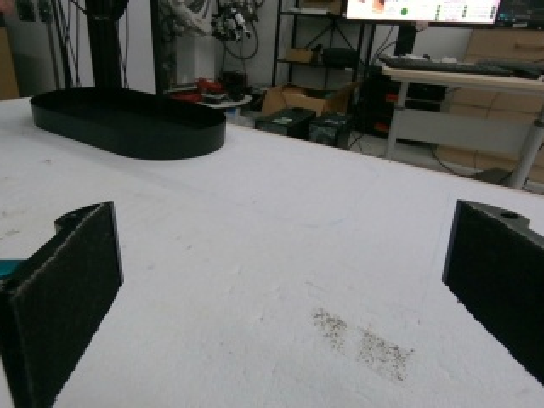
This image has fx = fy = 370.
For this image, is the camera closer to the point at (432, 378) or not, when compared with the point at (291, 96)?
Yes.

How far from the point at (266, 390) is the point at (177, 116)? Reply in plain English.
My estimate is 448 mm.

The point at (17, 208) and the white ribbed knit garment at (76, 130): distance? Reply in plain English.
This image doesn't seem to have a white ribbed knit garment in it.

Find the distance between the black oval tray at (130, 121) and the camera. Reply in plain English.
About 517 mm from the camera.

